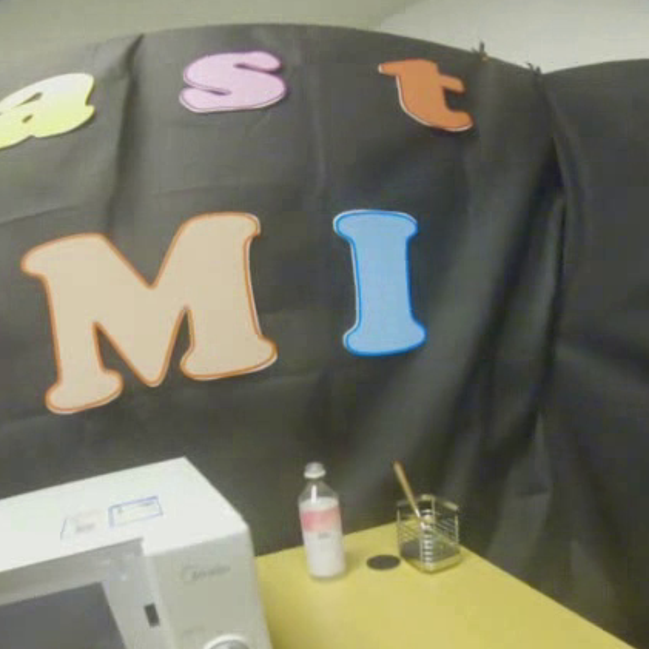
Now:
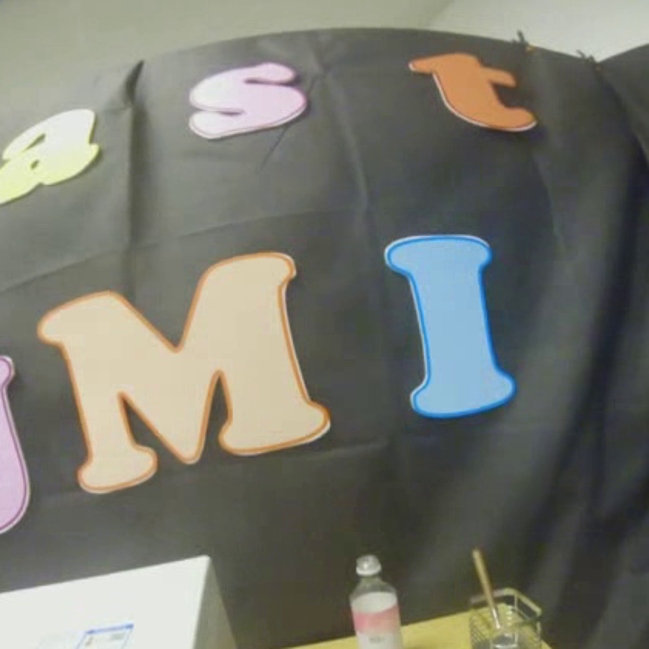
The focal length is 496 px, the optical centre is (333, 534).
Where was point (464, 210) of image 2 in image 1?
[402, 191]
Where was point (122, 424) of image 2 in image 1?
[93, 350]
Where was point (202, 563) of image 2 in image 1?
[183, 462]
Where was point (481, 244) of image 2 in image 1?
[410, 220]
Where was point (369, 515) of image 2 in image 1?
[304, 436]
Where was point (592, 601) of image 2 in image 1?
[486, 520]
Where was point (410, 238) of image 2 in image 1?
[355, 211]
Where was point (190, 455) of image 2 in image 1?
[153, 379]
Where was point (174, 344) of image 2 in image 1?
[150, 282]
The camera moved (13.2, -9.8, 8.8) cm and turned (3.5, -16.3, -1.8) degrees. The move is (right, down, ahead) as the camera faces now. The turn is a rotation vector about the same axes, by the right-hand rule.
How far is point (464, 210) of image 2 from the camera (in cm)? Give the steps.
In image 1: (402, 191)
Lens distortion: too large to triangulate
Estimated depth ≈ 53.8 cm
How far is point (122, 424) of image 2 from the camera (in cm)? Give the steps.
In image 1: (93, 350)
Lens distortion: too large to triangulate
Estimated depth ≈ 61.4 cm
